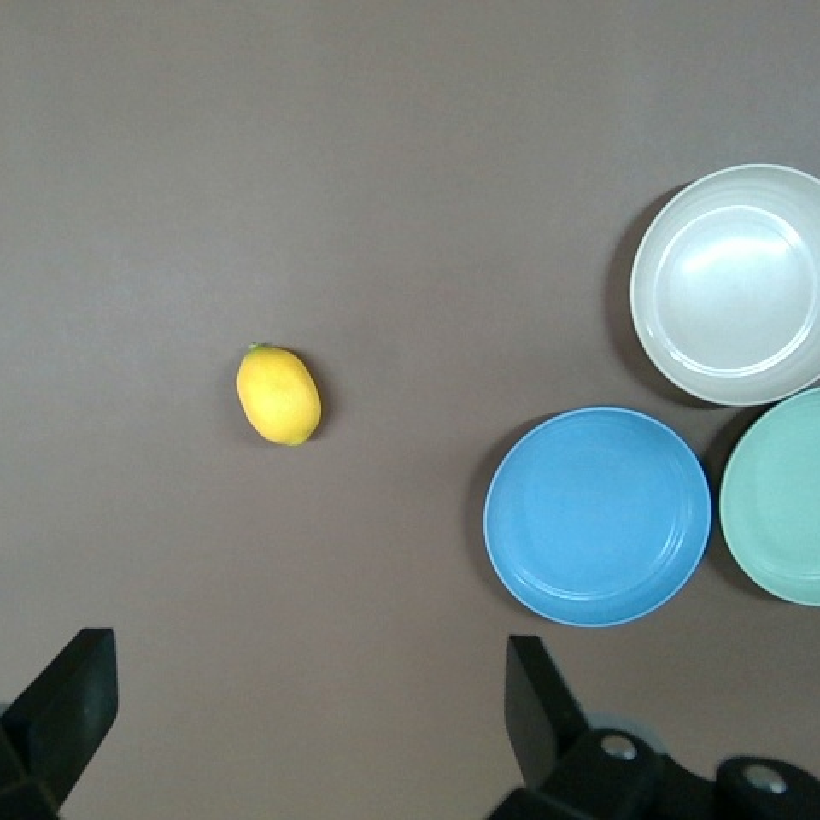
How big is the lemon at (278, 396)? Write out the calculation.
Real size ~ 8.8 cm
Opposite edges: (258, 345), (297, 443)
Apparent size = sqrt((297 - 258)**2 + (443 - 345)**2) = 105 px
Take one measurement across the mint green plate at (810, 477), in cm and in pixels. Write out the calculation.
Real size ~ 18.9 cm
Opposite edges: (807, 392), (807, 603)
Apparent size = 603 - 392 = 211 px
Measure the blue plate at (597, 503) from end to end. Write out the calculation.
Real size ~ 19.6 cm
Opposite edges: (484, 516), (709, 516)
Apparent size = 709 - 484 = 225 px
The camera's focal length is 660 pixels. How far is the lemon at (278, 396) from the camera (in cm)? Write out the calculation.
Distance from the camera = focal length * real size / apparent size = 660 * 8.8 / 105 = 55.3 cm
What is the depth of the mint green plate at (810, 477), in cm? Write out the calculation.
Distance from the camera = focal length * real size / apparent size = 660 * 18.9 / 211 = 59.1 cm
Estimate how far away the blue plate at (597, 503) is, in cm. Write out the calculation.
Distance from the camera = focal length * real size / apparent size = 660 * 19.6 / 225 = 57.5 cm
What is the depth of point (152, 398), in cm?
59.9
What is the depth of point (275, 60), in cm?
55.9
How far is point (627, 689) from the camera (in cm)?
61.8
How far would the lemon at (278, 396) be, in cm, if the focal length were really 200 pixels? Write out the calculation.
Distance from the camera = focal length * real size / apparent size = 200 * 8.8 / 105 = 16.8 cm
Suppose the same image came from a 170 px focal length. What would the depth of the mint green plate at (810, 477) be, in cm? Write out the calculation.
Distance from the camera = focal length * real size / apparent size = 170 * 18.9 / 211 = 15.2 cm
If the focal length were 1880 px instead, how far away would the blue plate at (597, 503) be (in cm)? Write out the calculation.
Distance from the camera = focal length * real size / apparent size = 1880 * 19.6 / 225 = 163.8 cm
